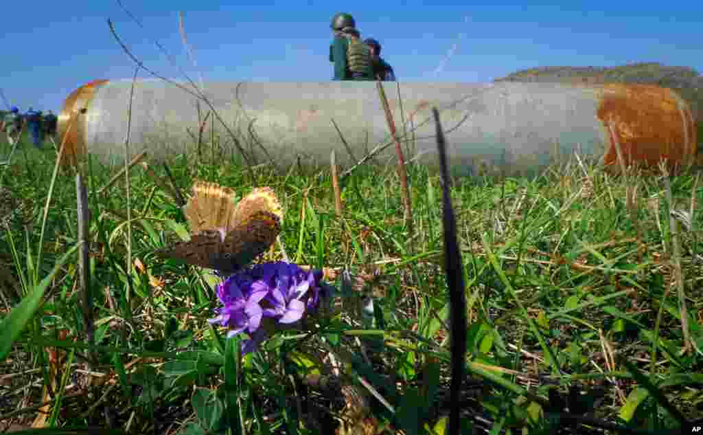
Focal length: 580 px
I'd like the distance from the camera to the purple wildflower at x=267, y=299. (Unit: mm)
about 110 mm
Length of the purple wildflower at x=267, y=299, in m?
about 0.023 m
